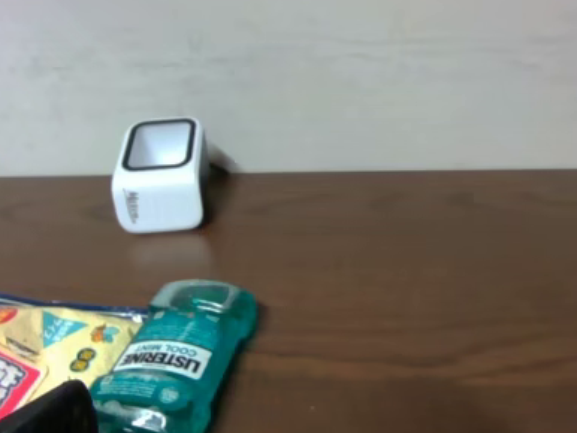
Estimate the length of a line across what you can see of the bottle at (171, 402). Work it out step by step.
Physical span ≈ 6.3 cm
Edge pixels: (109, 373), (209, 420)
Span in pixels = √((209 − 109)² + (420 − 373)²) = 110 px
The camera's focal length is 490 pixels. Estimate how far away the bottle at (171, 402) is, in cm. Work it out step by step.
Distance from the camera = focal length × physical span / span in pixels = 490 × 6.3 / 110 = 28.1 cm
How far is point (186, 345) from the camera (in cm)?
29.6
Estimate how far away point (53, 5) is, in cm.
54.1
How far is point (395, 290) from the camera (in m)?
0.403
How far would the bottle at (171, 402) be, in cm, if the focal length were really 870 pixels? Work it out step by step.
Distance from the camera = focal length × physical span / span in pixels = 870 × 6.3 / 110 = 49.8 cm
